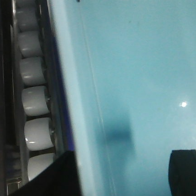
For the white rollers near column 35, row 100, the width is 0.026m.
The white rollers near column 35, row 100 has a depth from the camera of 0.248m.
